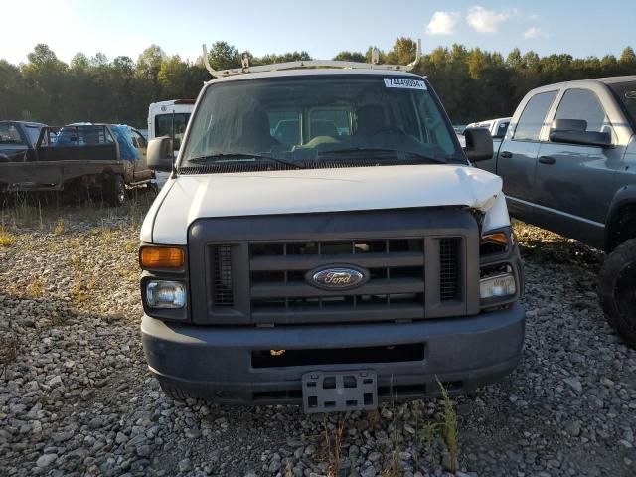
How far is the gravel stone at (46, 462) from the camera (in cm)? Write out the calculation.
Endpoints: (36, 465), (56, 454)
Real span ≈ 12.5 cm
Span in pixels = √((56 − 36)² + (465 − 454)²) = 23 px
Focal length ≈ 530 px
Depth = focal length × real span ÷ span in pixels = 530 × 12.5 ÷ 23 = 288.0 cm
